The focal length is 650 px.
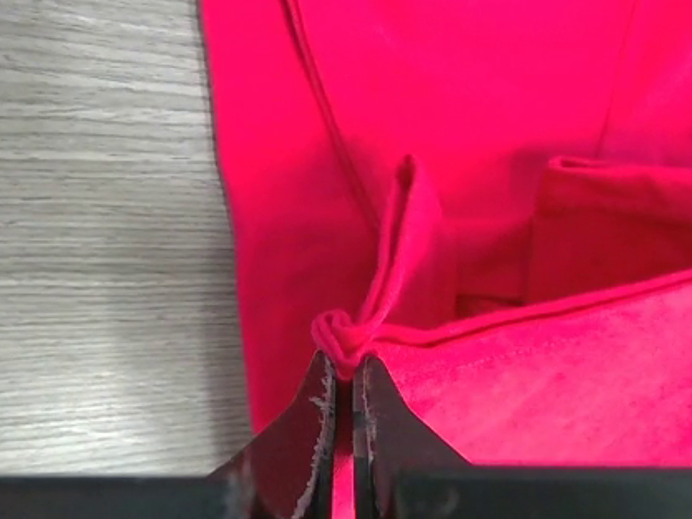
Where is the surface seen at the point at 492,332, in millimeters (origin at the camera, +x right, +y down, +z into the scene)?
(39, 20, 172)

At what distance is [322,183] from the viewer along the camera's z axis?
0.728 ft

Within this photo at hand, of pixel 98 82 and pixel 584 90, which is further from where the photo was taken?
pixel 584 90

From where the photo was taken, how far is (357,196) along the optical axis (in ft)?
0.746

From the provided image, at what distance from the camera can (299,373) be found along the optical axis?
0.223m

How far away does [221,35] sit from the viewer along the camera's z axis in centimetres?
19.8

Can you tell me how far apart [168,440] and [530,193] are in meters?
0.163

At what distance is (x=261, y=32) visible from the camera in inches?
7.98

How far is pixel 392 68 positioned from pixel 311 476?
17.3 cm

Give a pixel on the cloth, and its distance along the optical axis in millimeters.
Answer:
[497,38], 240 millimeters

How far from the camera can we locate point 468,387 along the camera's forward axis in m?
0.173

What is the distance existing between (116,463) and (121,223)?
0.254ft

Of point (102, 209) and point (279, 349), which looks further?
point (279, 349)

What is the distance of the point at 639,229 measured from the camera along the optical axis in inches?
9.18

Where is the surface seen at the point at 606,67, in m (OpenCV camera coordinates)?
(0.107, -0.079, 0.267)

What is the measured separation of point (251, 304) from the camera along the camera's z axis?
216 mm

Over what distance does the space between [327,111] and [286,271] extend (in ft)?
0.178

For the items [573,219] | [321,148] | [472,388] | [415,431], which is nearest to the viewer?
[415,431]
